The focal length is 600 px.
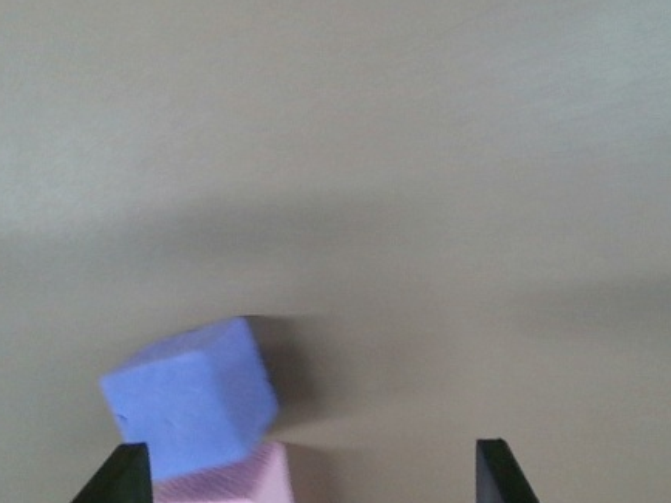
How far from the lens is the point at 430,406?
12.91 inches

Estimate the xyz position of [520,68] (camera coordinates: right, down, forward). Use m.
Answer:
(0.091, -0.090, 0.290)

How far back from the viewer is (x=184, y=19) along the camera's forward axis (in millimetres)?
313

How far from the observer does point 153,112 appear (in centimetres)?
32.4

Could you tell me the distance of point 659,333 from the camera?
30.2 cm

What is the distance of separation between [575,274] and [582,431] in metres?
0.085

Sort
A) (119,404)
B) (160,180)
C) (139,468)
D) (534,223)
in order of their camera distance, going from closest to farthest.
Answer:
(139,468) → (119,404) → (534,223) → (160,180)

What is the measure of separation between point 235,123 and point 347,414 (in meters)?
0.171

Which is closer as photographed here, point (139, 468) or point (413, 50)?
point (139, 468)

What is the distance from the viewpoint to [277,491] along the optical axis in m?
0.327

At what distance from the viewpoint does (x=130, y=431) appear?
28.1 cm

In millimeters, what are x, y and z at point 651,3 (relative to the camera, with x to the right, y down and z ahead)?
(151, -118, 275)

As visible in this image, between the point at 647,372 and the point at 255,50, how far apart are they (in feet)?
0.864

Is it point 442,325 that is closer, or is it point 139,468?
point 139,468

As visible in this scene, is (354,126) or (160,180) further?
(160,180)

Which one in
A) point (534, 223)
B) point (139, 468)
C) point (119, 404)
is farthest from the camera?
point (534, 223)

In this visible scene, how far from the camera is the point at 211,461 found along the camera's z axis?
279mm

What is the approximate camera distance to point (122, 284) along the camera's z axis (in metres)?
0.345

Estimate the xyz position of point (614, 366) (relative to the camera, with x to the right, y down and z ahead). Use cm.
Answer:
(14.6, 6.0, 30.8)

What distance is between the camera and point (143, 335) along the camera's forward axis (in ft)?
1.143

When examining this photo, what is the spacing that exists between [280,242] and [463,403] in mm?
132

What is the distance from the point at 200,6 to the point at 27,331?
214mm

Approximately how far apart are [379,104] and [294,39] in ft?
0.181
